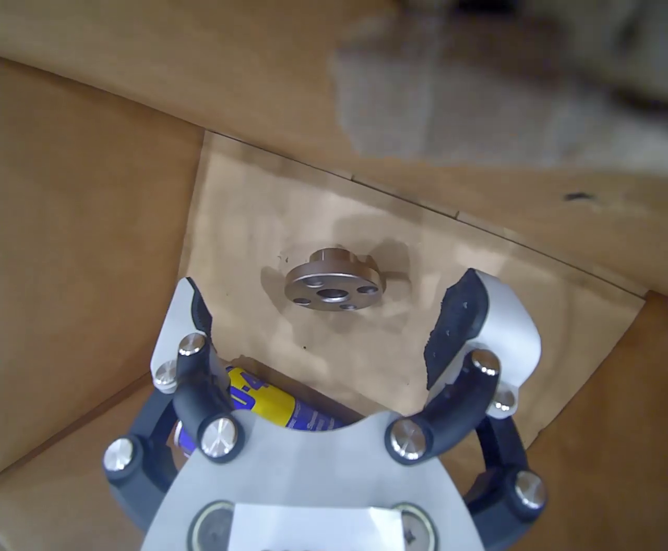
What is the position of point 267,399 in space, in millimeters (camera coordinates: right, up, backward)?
(-40, -88, -165)

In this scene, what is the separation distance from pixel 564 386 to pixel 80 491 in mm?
297

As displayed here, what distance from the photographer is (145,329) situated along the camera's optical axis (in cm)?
19.4

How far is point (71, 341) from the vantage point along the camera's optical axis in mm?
140

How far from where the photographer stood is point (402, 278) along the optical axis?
0.500ft

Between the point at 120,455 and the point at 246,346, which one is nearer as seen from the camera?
the point at 120,455

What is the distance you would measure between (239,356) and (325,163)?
0.548 feet

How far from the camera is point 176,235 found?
18.6 cm

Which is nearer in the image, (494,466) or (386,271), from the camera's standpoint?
(494,466)

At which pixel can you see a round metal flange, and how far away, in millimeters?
[334, 292], 143 millimeters

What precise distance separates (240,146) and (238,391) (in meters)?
0.164

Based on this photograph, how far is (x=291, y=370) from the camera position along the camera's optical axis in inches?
7.70

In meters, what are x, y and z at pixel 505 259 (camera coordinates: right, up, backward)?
(0.098, 0.005, -0.132)

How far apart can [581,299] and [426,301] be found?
0.082 m

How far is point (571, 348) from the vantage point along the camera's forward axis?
131 millimetres

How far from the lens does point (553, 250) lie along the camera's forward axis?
0.123 metres

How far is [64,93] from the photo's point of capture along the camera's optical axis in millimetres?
93

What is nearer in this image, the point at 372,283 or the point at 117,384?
the point at 372,283
